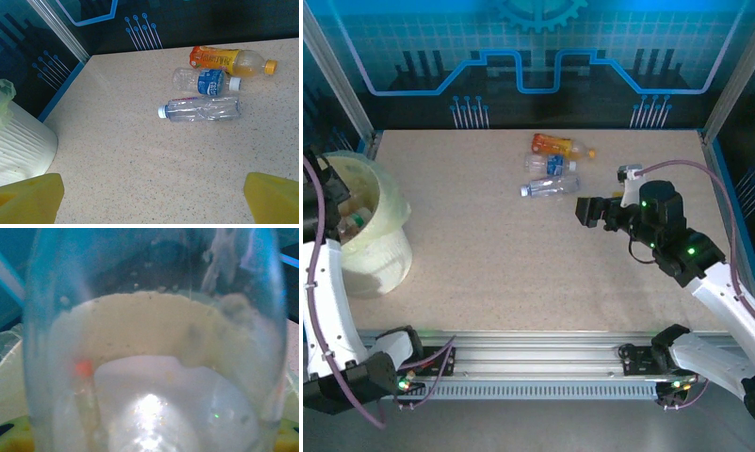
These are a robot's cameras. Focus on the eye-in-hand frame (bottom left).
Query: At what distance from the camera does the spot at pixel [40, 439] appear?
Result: About 6.0 centimeters from the camera.
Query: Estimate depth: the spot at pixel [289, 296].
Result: Looks like 51.2 centimeters.
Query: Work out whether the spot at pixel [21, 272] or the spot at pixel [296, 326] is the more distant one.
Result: The spot at pixel [296, 326] is the farther one.
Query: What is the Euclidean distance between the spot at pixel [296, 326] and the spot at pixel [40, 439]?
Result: About 67.1 centimeters apart.
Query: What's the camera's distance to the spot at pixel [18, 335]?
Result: About 17.4 centimeters from the camera.
